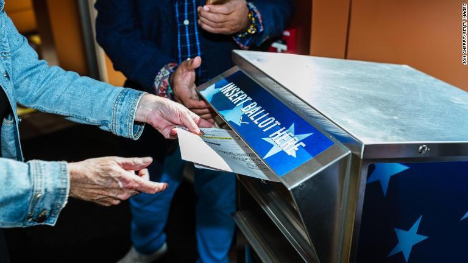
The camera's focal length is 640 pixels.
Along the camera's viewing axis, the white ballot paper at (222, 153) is 128.7cm out.
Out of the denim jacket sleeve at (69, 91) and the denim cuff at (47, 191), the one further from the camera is the denim jacket sleeve.
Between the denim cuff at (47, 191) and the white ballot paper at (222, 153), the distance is 34.5cm.
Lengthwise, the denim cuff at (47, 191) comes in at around 11.1cm.
